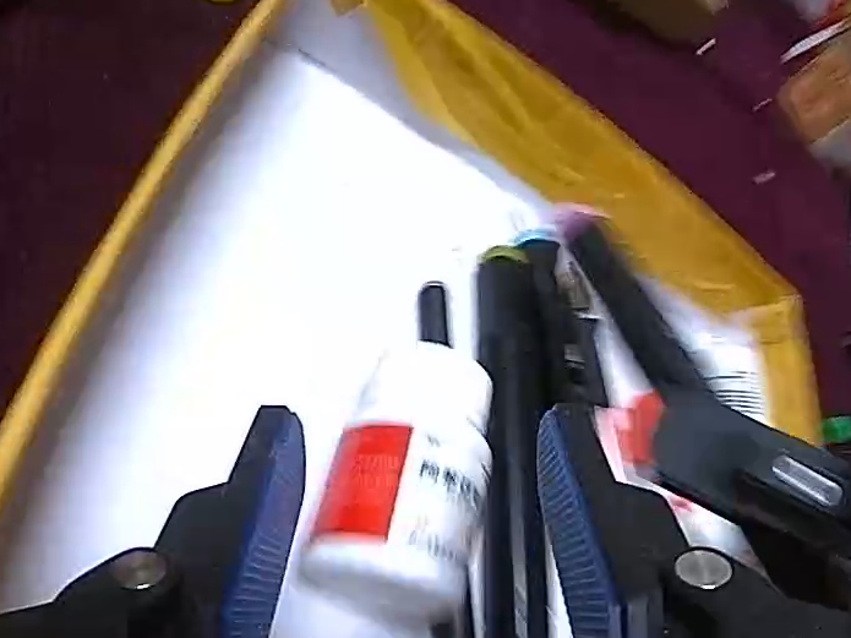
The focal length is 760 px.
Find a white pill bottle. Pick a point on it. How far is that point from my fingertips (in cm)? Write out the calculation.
Where the fingertips would meet: at (418, 431), depth ≈ 13.1 cm
White pill bottle: at (403, 487), depth ≈ 13.9 cm
Forward = object depth − fingertip depth = 13.9 − 13.1 = 0.8 cm
Right of the fingertips ≈ -0.3 cm
Down from the fingertips ≈ 1.4 cm
Distance = √(forward² + right² + down²) = √(0.8² + (-0.3)² + 1.4²) = 1.6 cm
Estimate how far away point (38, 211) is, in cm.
15.4
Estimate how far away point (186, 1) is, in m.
0.213
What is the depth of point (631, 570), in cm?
7.9
